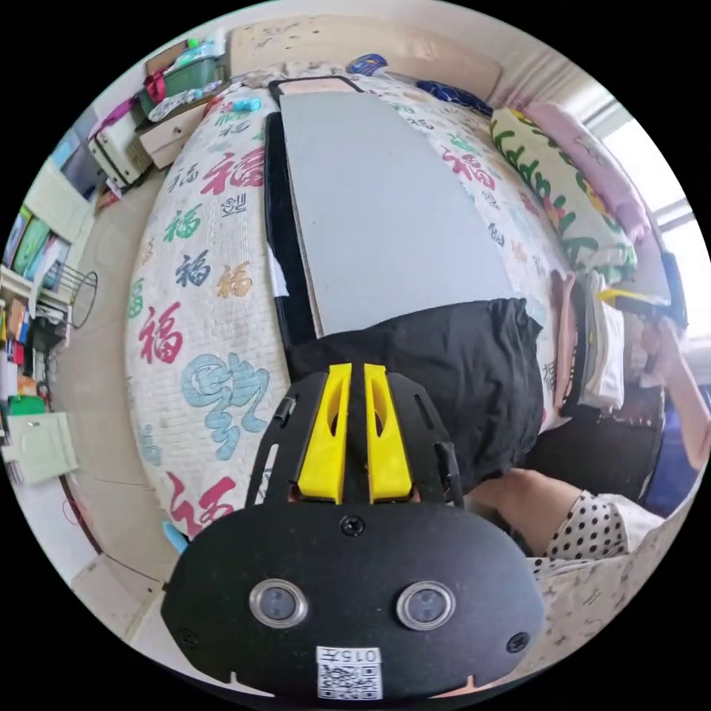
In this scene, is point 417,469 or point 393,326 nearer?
point 417,469

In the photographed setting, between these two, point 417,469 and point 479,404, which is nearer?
point 417,469

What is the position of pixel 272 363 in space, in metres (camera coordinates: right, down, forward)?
(-0.123, 0.002, 0.287)

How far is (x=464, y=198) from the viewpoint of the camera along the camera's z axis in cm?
36.3

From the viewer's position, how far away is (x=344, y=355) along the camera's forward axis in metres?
0.289

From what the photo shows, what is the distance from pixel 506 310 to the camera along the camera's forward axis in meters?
0.354

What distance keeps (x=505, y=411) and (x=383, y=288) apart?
321 mm

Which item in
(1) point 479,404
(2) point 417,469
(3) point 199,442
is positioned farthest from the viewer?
(1) point 479,404

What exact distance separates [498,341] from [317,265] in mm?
354

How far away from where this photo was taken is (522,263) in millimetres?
396

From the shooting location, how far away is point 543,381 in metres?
0.381

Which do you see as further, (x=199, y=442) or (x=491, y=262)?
(x=491, y=262)

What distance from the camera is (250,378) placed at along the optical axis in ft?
0.923

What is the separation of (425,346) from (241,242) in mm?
352

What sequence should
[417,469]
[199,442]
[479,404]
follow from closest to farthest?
1. [417,469]
2. [199,442]
3. [479,404]

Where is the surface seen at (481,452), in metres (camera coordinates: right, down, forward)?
(0.225, 0.164, 0.317)

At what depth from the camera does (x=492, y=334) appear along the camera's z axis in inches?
13.45

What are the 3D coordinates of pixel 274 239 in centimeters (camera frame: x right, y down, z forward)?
(-13.7, -20.1, 29.1)

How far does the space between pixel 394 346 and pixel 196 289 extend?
339mm

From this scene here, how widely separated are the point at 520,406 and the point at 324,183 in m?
0.592

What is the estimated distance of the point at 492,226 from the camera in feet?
1.238

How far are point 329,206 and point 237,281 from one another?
20.7cm

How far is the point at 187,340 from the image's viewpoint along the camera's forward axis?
0.265 metres
